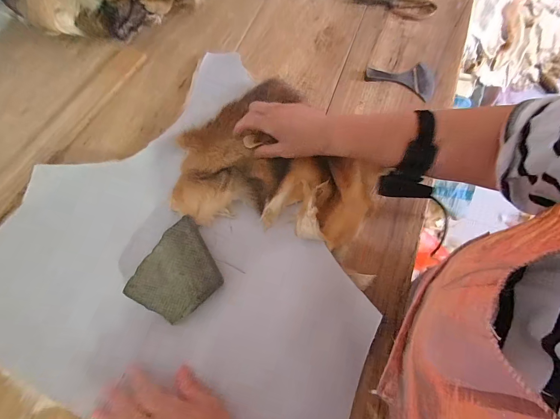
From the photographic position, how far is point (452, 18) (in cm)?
56.5

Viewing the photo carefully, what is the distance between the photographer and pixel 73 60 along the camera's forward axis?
0.526 metres

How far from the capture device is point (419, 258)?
46.88 inches

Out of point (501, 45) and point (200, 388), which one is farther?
point (501, 45)

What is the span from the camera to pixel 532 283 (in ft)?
0.678

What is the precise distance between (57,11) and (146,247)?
18.53 inches

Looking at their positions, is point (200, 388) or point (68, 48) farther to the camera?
point (68, 48)

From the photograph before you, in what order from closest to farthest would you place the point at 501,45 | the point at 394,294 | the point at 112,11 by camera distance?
the point at 394,294
the point at 112,11
the point at 501,45

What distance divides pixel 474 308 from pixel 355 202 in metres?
0.228

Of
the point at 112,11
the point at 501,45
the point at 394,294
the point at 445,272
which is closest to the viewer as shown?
the point at 445,272

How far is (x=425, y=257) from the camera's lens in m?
1.168

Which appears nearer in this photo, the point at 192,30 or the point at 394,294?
the point at 394,294

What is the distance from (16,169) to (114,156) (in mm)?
153

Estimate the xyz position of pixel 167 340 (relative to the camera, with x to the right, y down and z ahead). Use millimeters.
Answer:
(-148, 172, 362)

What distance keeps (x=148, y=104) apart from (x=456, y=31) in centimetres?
62.6

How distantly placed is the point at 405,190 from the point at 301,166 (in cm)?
15.9

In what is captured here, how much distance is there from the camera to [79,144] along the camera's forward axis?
0.472 metres

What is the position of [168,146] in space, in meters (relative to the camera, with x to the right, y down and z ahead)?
(-0.182, -0.103, 0.452)

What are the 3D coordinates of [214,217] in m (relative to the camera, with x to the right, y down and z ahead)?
(-0.101, 0.012, 0.424)

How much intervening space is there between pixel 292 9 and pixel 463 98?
2.901 ft

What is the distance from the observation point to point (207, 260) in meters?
0.386

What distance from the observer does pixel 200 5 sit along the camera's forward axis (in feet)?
1.845

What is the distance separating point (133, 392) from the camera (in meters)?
0.326
